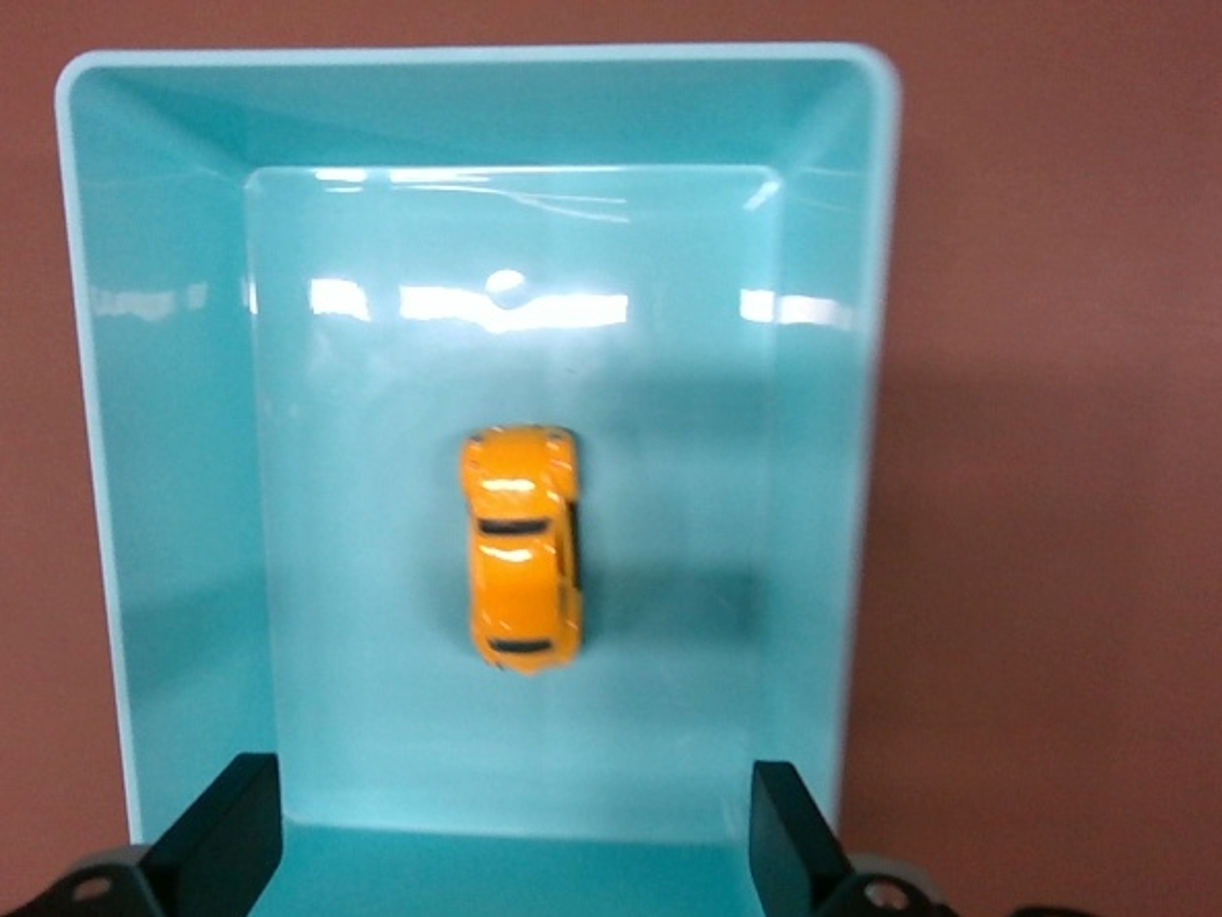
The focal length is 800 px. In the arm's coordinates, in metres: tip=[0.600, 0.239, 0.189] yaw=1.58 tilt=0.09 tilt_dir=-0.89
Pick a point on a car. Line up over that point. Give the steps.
Car: at (523, 548)
Spot straight below the gripper: (570, 600)
Error right in the image ≈ -0.017 m
Error up in the image ≈ 0.023 m
Image right, in the arm's axes = (cos(yaw), sin(yaw)) = (cos(1.58), sin(1.58)) = (-0.009, 1.000)
Image up, in the arm's axes = (-sin(yaw), cos(yaw)) = (-1.000, -0.009)
Move = error right × image right + error up × image up = -0.017 × (-0.009, 1.000) + 0.023 × (-1.000, -0.009) = (-0.023, -0.017) m
Goal = tip + move = (0.600, 0.239) + (-0.023, -0.017) = (0.577, 0.222) m
Distance to move = √((-0.023)² + (-0.017)²) = 0.029 m
Lined up before moving (within 0.02 m)? 0.029 ≥ 0.02, so no
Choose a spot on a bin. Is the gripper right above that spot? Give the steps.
Bin: at (170, 515)
Spot straight below the gripper: (570, 600)
Error right in the image ≈ -0.146 m
Error up in the image ≈ 0.042 m
Image right, in the arm's axes = (cos(yaw), sin(yaw)) = (cos(1.58), sin(1.58)) = (-0.009, 1.000)
Image up, in the arm's axes = (-sin(yaw), cos(yaw)) = (-1.000, -0.009)
Move = error right × image right + error up × image up = -0.146 × (-0.009, 1.000) + 0.042 × (-1.000, -0.009) = (-0.041, -0.146) m
Goal = tip + move = (0.600, 0.239) + (-0.041, -0.146) = (0.559, 0.093) m
Distance to move = √((-0.041)² + (-0.146)²) = 0.152 m
Lined up (within 0.02 m)? 0.152 ≥ 0.02, so no
